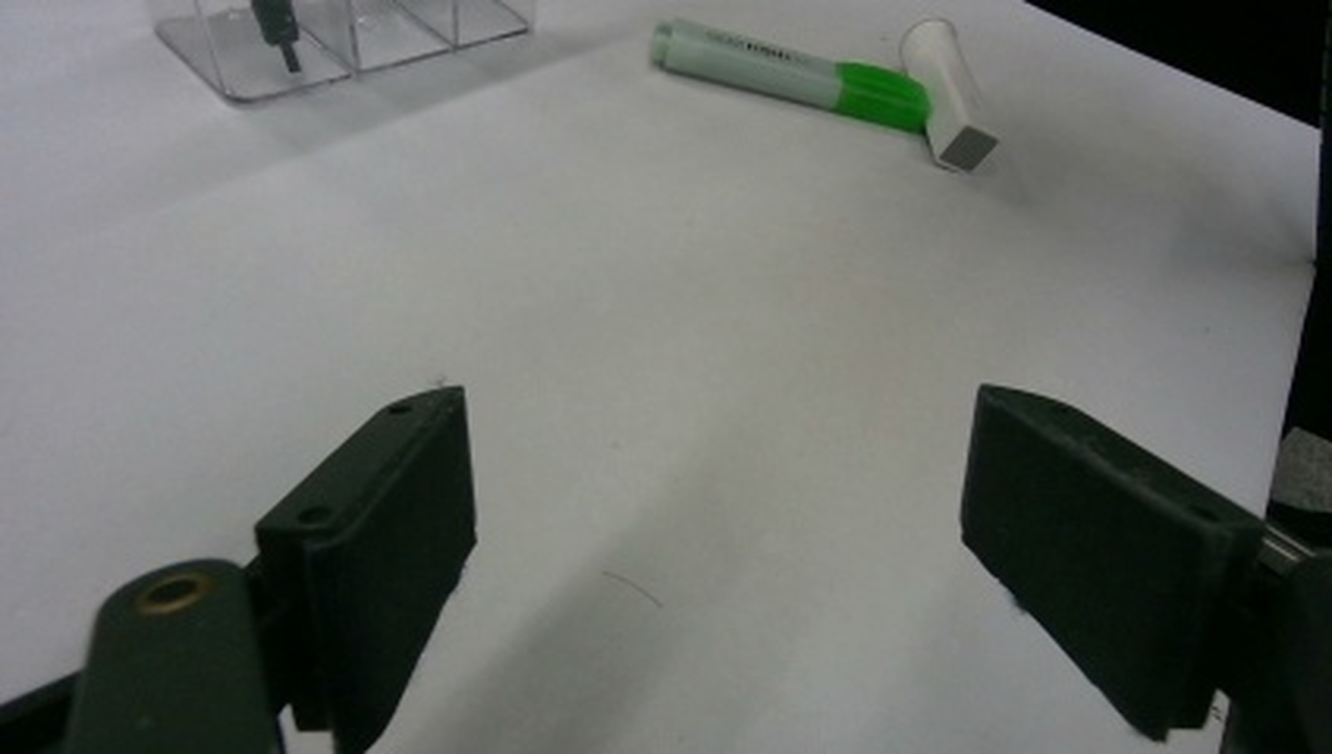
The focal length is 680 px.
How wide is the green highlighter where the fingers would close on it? ~2.1 centimetres
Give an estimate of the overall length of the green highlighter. ~12.0 centimetres
